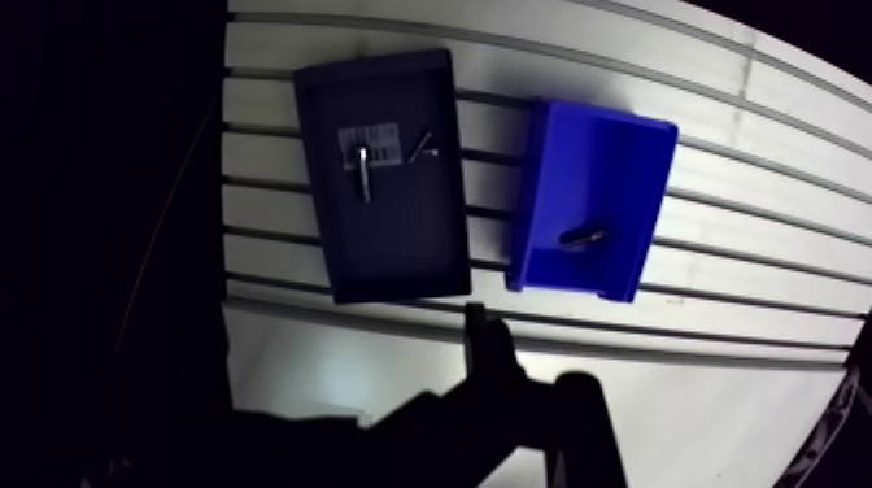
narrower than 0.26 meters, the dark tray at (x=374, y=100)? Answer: Yes.
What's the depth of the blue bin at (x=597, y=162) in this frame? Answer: 41.3 centimeters.
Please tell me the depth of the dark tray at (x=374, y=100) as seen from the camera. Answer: 39.3 centimeters.
